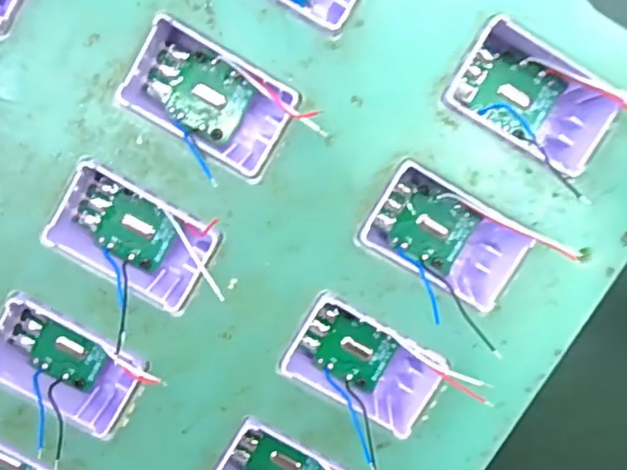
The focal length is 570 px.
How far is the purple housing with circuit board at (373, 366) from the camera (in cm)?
12.3
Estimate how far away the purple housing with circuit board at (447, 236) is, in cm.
11.9
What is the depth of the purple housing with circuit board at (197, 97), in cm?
11.4
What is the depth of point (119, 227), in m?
0.112
